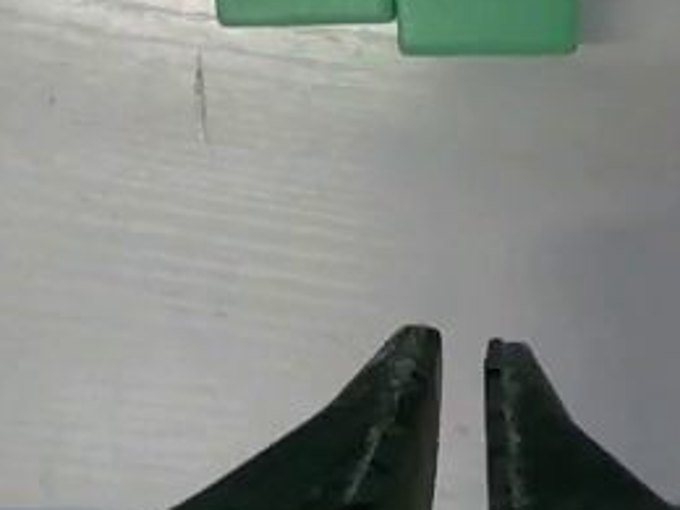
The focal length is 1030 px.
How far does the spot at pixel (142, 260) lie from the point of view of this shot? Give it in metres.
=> ~0.220 m
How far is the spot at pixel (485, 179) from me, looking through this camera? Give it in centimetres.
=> ~20.3 cm
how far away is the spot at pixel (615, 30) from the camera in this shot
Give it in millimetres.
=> ~191 mm
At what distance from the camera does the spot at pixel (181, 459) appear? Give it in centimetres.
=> ~23.1 cm
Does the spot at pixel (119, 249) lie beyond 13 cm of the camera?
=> yes
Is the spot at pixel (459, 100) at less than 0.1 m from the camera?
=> no
